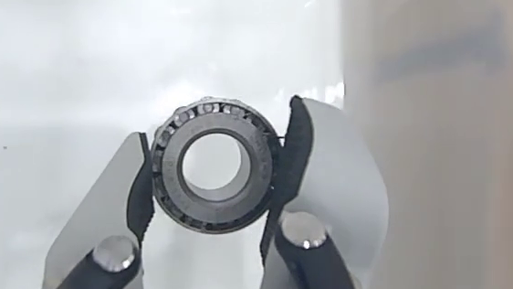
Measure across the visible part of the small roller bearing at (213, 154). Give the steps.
True size ≈ 3.7 cm
Endpoints: (203, 232), (221, 100)
Apparent size = √((221 − 203)² + (232 − 100)²) = 133 px
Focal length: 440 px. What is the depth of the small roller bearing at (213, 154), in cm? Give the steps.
Depth = focal length × true size ÷ apparent size = 440 × 3.7 ÷ 133 = 12.2 cm
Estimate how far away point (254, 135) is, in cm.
11.8
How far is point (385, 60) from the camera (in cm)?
16.3
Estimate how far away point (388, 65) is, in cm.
16.0
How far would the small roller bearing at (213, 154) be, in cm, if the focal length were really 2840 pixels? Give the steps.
Depth = focal length × true size ÷ apparent size = 2840 × 3.7 ÷ 133 = 79.0 cm
